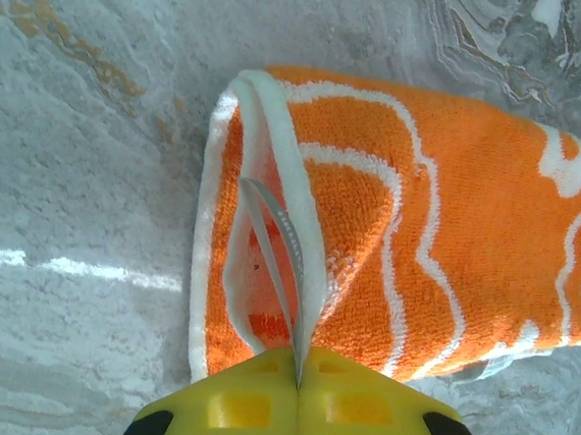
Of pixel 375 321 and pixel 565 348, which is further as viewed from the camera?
pixel 565 348

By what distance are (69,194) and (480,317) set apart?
0.476ft

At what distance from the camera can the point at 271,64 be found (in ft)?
0.440

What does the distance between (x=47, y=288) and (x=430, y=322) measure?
12.2 centimetres

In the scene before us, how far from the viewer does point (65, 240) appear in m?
0.124

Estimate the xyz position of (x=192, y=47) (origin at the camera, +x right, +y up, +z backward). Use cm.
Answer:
(-3.0, 5.2, -12.2)

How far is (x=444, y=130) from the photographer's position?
5.60 inches

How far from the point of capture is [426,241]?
0.138 meters

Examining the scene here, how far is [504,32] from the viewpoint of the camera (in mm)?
174

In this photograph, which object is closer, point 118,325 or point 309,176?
point 309,176

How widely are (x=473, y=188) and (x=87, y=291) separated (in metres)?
0.143

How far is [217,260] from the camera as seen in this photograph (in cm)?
13.8

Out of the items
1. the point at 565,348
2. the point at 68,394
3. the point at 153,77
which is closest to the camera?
the point at 153,77

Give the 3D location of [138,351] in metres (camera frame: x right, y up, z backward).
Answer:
(-0.056, -0.050, -0.147)

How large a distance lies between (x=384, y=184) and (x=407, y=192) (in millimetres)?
19

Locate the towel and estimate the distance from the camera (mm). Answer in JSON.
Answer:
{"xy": [450, 240], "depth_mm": 146}

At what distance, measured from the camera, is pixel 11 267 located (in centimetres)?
11.9

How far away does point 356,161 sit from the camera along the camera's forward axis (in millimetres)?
104
